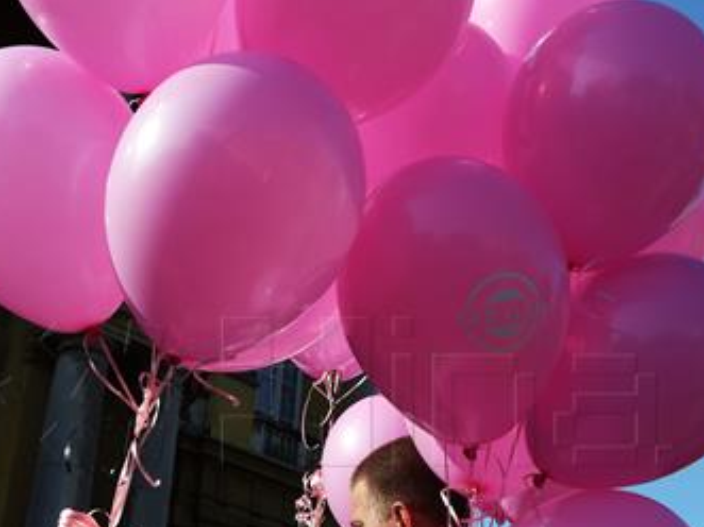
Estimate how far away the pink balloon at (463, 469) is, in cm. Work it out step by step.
Edge pixels: (409, 424), (531, 487)
Actual size ≈ 33.9 cm
Apparent size = √((531 - 409)² + (487 - 424)²) = 137 px
Focal length ≈ 1060 px
Depth = focal length × actual size / apparent size = 1060 × 33.9 / 137 = 262.3 cm
